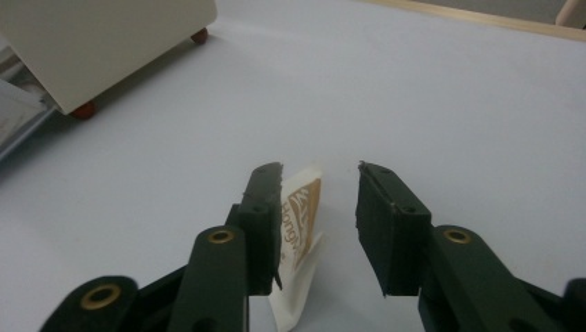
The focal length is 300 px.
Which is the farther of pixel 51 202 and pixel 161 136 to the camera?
pixel 161 136

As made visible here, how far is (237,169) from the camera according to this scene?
0.605ft

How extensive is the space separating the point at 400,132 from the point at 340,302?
0.381 feet

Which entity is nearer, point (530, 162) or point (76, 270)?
point (76, 270)

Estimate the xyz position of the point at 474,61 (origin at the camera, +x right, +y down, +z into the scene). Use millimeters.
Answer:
(150, -86, 245)

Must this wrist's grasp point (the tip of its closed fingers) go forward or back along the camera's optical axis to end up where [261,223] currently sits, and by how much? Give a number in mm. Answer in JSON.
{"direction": "back", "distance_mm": 39}

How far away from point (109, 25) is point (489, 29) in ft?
1.04

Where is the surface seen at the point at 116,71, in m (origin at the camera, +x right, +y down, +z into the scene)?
(-0.127, -0.069, 0.217)

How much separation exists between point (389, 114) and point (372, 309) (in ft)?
0.43

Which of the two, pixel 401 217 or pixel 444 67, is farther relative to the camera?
pixel 444 67

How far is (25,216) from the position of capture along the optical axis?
17.0cm

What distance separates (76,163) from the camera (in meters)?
0.19

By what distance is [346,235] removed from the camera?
0.15 metres

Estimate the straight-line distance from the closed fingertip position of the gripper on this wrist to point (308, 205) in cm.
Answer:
2.4

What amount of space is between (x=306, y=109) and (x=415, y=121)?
7.5cm

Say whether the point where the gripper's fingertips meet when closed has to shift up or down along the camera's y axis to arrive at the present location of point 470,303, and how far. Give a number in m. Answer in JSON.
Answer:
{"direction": "down", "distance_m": 0.017}

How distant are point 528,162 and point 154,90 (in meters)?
0.27

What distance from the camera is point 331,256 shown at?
0.482ft

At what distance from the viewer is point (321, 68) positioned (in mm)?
249

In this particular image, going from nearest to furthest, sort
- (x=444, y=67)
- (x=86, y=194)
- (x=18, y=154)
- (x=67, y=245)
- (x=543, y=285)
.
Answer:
(x=543, y=285)
(x=67, y=245)
(x=86, y=194)
(x=18, y=154)
(x=444, y=67)

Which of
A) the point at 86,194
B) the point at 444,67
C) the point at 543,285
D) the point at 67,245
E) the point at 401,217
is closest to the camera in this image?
the point at 401,217

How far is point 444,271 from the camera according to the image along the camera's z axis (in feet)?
0.20

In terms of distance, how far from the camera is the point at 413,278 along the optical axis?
0.07 metres

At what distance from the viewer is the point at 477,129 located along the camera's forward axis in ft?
0.65

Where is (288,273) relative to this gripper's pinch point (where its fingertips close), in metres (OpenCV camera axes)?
(-0.011, 0.040, 0.019)

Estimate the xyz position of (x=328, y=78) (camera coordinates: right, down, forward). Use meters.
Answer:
(0.029, -0.070, 0.240)
